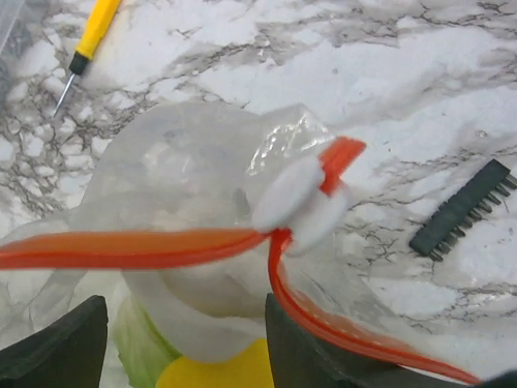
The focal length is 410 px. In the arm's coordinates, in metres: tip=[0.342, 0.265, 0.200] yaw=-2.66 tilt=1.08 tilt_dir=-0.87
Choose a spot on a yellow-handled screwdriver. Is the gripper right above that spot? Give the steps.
Yellow-handled screwdriver: pixel (90, 35)
Going straight down, the gripper lands at: (282, 310)
Offset right in the image: about -0.168 m
Offset up in the image: about 0.266 m
Image right, in the arm's axes = (cos(yaw), sin(yaw)) = (cos(-2.66), sin(-2.66)) = (-0.886, -0.463)
Image up, in the arm's axes = (-sin(yaw), cos(yaw)) = (0.463, -0.886)
Move = offset right * image right + offset up * image up = -0.168 * (-0.886, -0.463) + 0.266 * (0.463, -0.886) = (0.272, -0.158) m
New position = tip + move = (0.342, 0.265) + (0.272, -0.158) = (0.614, 0.107) m
Length of the move = sqrt(0.272^2 + (-0.158)^2) = 0.315 m
Lined up (within 0.02 m)? 0.315 >= 0.02, so no
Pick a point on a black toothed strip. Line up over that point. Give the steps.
Black toothed strip: pixel (466, 207)
Going straight down, the gripper lands at: (282, 310)
Offset right in the image: about 0.130 m
Offset up in the image: about 0.067 m
Image right, in the arm's axes = (cos(yaw), sin(yaw)) = (cos(-2.66), sin(-2.66)) = (-0.886, -0.463)
Image up, in the arm's axes = (-sin(yaw), cos(yaw)) = (0.463, -0.886)
Move = offset right * image right + offset up * image up = 0.130 * (-0.886, -0.463) + 0.067 * (0.463, -0.886) = (-0.084, -0.120) m
New position = tip + move = (0.342, 0.265) + (-0.084, -0.120) = (0.258, 0.145) m
Length of the move = sqrt((-0.084)^2 + (-0.120)^2) = 0.146 m
Lined up to begin with (within 0.02 m)? 0.146 >= 0.02, so no
